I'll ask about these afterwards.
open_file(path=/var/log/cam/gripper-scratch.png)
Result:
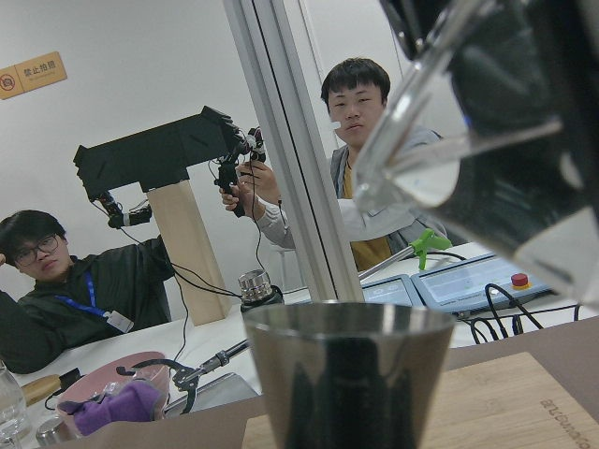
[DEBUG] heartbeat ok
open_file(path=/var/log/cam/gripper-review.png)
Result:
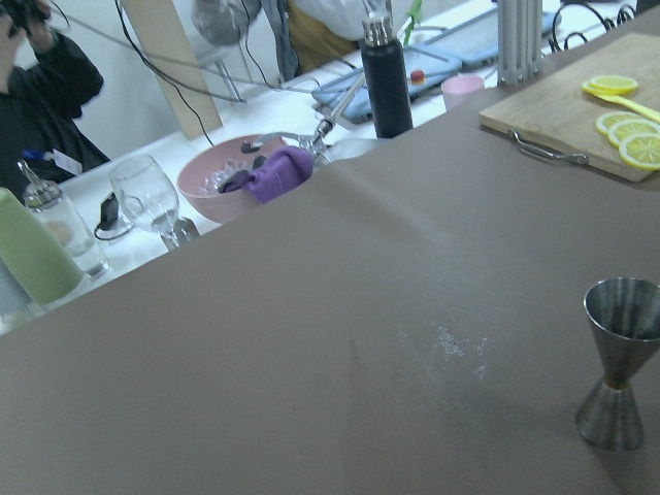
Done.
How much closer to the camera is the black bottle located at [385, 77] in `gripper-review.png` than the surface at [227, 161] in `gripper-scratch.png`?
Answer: 30.6 centimeters
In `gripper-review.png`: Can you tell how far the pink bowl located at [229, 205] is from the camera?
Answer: approx. 73.8 centimeters
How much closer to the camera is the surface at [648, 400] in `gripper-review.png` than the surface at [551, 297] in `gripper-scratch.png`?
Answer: 47.8 centimeters
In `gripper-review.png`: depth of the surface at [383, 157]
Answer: approx. 68.3 centimeters
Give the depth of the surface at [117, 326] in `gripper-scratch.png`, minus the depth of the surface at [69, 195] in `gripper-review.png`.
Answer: 26.0 centimeters
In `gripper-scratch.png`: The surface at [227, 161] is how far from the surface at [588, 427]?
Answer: approx. 92.8 centimeters
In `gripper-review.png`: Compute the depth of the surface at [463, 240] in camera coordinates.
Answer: approx. 51.0 centimeters
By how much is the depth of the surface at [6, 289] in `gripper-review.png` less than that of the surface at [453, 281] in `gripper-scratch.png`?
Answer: 32.0 centimeters
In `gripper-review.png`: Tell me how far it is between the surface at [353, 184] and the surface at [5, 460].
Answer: approx. 47.9 centimeters
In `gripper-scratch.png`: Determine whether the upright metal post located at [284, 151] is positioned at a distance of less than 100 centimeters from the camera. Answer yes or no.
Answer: yes
